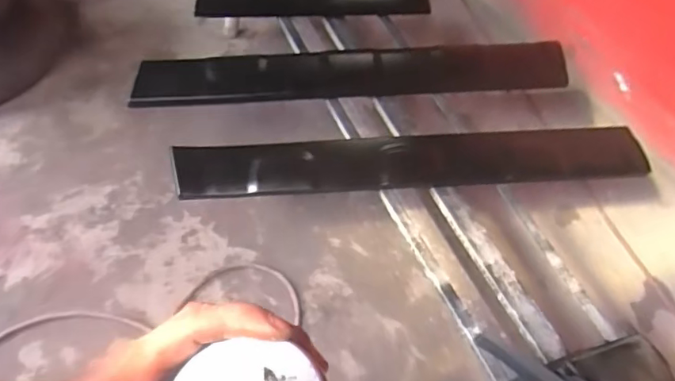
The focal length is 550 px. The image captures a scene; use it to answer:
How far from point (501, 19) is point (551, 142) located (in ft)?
2.647

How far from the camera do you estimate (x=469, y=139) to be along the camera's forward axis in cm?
118.8

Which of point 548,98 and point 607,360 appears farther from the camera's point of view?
point 548,98

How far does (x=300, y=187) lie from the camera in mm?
1147

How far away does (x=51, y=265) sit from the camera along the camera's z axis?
55.81 inches

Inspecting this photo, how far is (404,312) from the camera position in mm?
1372

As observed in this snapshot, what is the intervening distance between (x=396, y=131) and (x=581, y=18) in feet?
2.818

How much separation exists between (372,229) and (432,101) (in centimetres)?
44.8

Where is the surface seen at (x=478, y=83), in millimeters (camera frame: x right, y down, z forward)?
(337, -254, 1306)

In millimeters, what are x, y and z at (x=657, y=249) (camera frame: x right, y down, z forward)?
(841, 155, 1439)

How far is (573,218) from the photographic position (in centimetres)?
150.7

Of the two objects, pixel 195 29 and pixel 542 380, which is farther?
pixel 195 29

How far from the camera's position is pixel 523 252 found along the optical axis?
4.690 feet

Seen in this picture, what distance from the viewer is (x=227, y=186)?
1.149m

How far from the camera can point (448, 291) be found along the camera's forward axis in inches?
42.17

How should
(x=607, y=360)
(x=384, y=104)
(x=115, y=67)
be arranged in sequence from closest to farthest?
(x=607, y=360) < (x=384, y=104) < (x=115, y=67)

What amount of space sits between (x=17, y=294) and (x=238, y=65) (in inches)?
31.62

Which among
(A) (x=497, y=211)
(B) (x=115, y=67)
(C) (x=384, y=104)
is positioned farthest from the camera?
(B) (x=115, y=67)

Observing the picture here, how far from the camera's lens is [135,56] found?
1858 millimetres

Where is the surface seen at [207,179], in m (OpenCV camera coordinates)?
(-0.272, -0.022, 1.143)

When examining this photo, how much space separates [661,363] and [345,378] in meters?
0.678

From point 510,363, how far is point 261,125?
93.7 centimetres

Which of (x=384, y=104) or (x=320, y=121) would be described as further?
(x=320, y=121)
